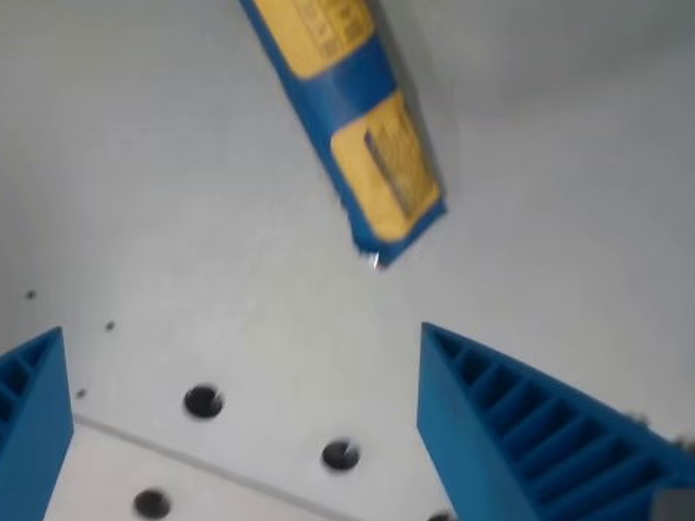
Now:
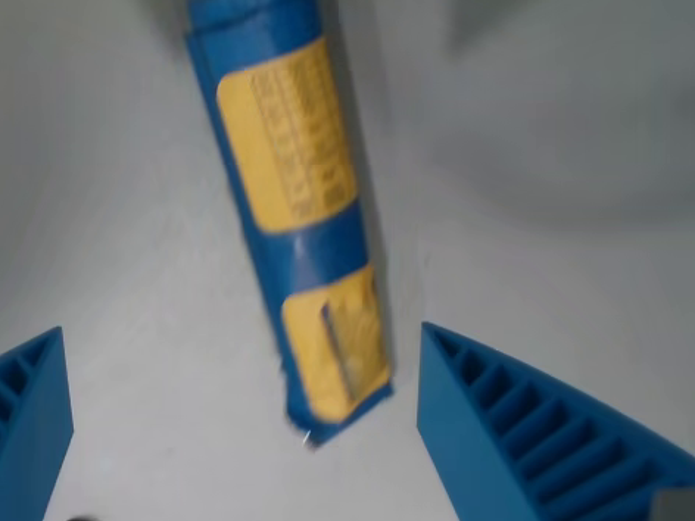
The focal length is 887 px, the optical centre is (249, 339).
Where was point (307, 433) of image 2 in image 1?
[375, 257]
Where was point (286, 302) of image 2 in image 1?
[332, 139]
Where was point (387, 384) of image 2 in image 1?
[439, 202]
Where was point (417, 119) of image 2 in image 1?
out of view
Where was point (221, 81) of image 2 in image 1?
out of view
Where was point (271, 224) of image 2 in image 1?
[305, 70]
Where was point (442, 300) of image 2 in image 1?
[473, 117]
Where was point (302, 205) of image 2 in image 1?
[328, 45]
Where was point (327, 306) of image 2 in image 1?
[369, 134]
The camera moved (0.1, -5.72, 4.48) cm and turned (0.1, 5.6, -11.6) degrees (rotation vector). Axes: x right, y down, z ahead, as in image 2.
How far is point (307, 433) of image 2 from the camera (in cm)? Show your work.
Match in image 1: (375, 257)
Lens distortion: small
With the camera's turn undone = (375, 257) rotated by (-0.1, -5.6, 11.6) degrees = (302, 277)
Disparity in y = 277 − 433 = -156 px
Pixels from centre = 277 − 339 = -62 px
Depth = (focal length × move down − pixels from centre × move ahead) / disparity = (887 × (-5.72) − (-62) × 4.48) / (-156) = (-5073.64 − (-277.76)) / (-156) = -4795.88 / (-156) = 30.7 cm
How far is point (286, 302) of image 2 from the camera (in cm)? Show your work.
Match in image 1: (332, 139)
Lens distortion: small
With the camera's turn undone = (332, 139) rotated by (-0.1, -5.6, 11.6) degrees = (284, 154)
Disparity in y = 154 − 302 = -148 px
Pixels from centre = 154 − 339 = -185 px
Depth = (focal length × move down − pixels from centre × move ahead) / disparity = (887 × (-5.72) − (-185) × 4.48) / (-148) = (-5073.64 − (-828.8)) / (-148) = -4244.84 / (-148) = 28.7 cm
